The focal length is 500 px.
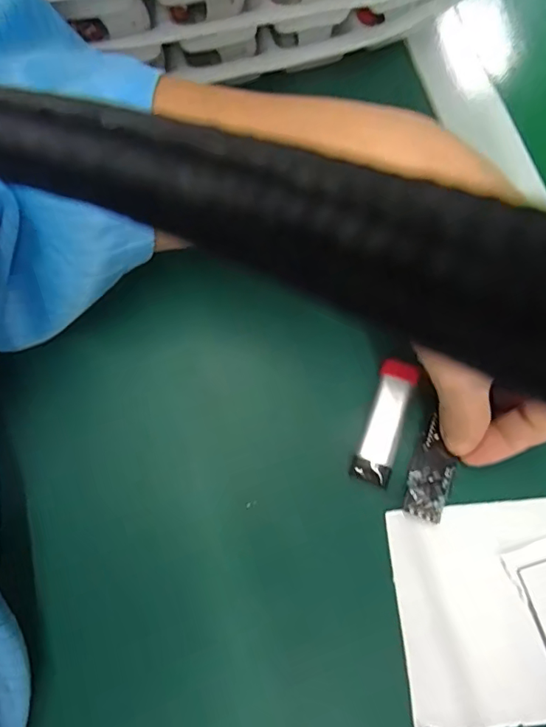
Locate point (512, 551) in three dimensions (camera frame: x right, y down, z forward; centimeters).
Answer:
(9.8, 7.7, 20.7)

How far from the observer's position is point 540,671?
0.639 feet

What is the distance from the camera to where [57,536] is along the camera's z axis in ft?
0.834

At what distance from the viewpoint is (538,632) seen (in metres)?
0.199

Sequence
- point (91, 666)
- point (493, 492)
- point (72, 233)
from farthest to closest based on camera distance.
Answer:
point (91, 666) > point (493, 492) > point (72, 233)

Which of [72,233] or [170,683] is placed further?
[170,683]

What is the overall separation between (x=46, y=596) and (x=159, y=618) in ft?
0.187

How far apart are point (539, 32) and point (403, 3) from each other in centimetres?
27.3

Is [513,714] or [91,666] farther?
[91,666]

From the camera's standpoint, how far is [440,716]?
0.621ft

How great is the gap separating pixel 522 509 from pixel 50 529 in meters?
0.222

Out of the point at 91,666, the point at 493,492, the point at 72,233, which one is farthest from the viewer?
the point at 91,666

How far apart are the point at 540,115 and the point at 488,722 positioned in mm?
527

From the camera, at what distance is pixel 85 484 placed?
25.8 cm

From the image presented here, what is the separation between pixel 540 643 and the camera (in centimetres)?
19.8

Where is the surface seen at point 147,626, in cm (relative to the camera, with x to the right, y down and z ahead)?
(-6.4, 13.5, 25.9)

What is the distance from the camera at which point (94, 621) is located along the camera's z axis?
0.833 ft

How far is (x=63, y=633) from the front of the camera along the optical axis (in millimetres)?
248

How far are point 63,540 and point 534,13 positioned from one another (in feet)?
1.794

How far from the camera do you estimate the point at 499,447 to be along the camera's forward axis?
0.206 metres

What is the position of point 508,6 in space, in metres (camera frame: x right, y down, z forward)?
(0.200, -0.304, 0.428)

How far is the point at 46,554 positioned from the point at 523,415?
23.0cm
